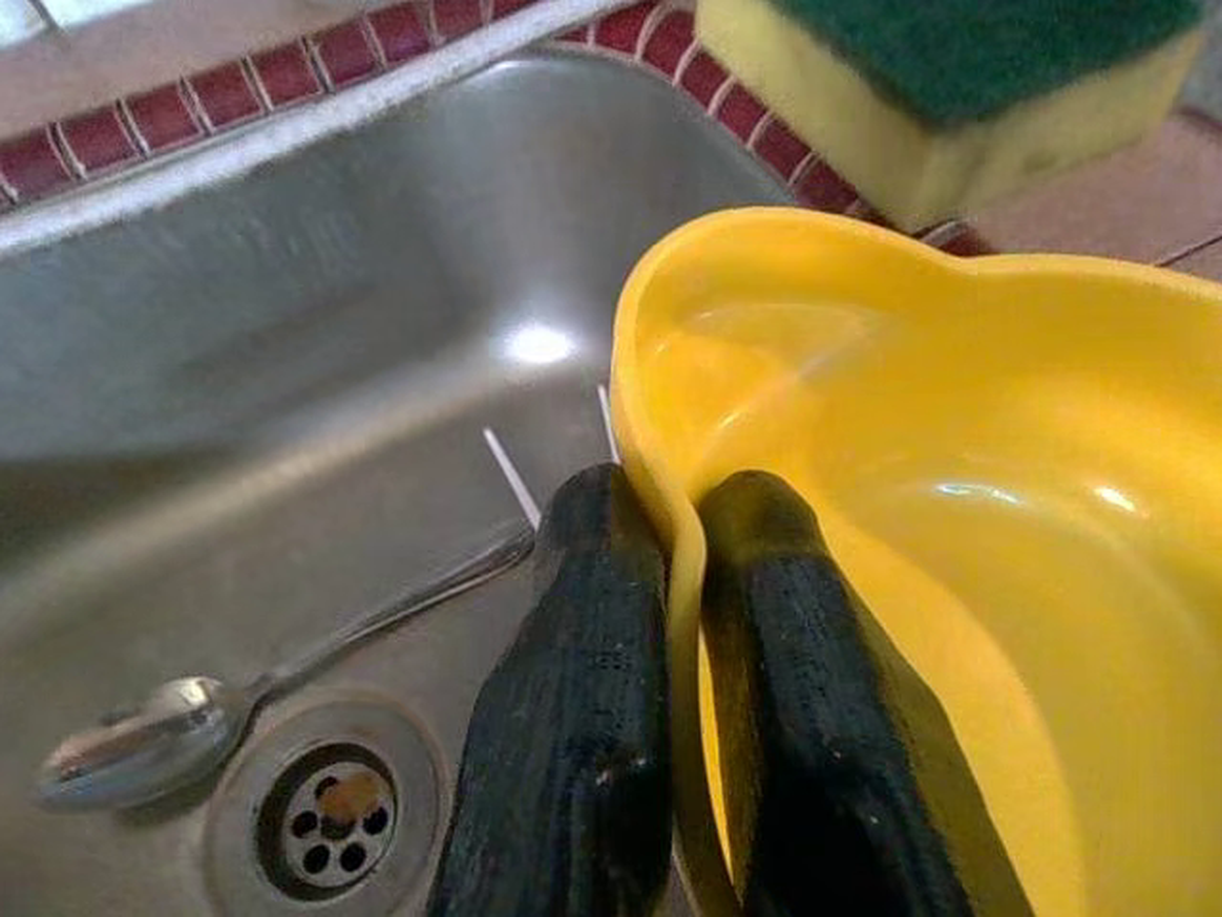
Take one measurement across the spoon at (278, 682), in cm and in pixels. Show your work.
Actual size ≈ 19.0 cm
Endpoints: (39, 803), (508, 568)
Size in the image = √((508 − 39)² + (803 − 568)²) = 525 px
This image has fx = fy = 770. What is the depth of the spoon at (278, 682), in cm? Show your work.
Depth = focal length × actual size / size in the image = 770 × 19.0 / 525 = 27.9 cm
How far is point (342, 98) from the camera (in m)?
0.226
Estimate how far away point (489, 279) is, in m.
0.300
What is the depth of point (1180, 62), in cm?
16.0
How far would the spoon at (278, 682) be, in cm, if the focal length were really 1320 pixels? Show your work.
Depth = focal length × actual size / size in the image = 1320 × 19.0 / 525 = 47.8 cm
